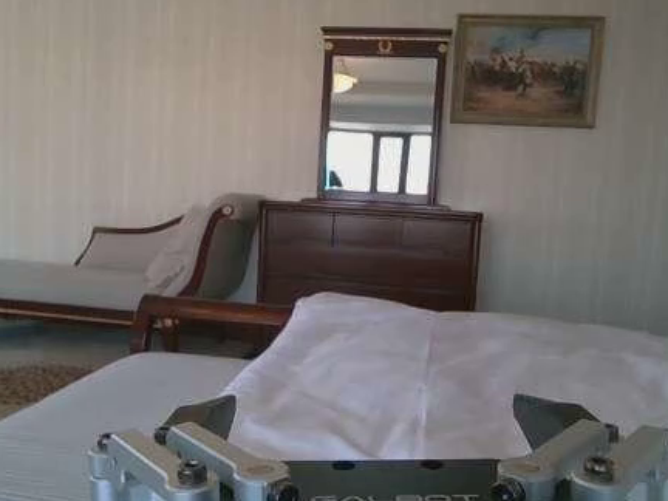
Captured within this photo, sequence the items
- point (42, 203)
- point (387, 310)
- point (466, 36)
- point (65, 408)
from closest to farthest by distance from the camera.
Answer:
point (65, 408) → point (387, 310) → point (466, 36) → point (42, 203)

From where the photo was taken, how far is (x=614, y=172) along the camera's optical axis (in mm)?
3365

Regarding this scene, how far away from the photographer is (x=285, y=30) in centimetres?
356.3

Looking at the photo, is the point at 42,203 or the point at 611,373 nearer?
the point at 611,373

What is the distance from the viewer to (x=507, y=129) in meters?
3.43

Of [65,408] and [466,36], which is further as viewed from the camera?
[466,36]

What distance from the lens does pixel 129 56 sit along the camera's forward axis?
369.9 cm

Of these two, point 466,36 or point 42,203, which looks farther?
point 42,203

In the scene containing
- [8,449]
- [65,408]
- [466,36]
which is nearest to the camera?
[8,449]

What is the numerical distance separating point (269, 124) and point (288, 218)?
0.74 meters

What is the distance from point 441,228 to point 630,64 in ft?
4.70

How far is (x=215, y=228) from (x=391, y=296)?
0.95 m

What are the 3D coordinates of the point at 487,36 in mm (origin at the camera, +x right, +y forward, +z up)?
(856, 3401, 1189)

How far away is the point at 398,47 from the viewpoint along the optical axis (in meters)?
3.42

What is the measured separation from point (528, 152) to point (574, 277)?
0.76 m

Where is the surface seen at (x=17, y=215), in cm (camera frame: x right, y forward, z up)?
(-199.5, 386.4, 21.8)

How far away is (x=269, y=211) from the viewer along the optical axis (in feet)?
10.42

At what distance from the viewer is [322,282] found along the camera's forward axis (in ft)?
10.35

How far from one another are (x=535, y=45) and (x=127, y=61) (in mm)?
2378

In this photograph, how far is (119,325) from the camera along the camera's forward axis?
10.080ft

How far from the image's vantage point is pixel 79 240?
3.82 metres

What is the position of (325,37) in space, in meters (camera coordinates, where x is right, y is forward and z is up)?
(-0.046, 3.438, 1.187)

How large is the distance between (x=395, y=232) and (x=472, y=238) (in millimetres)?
388
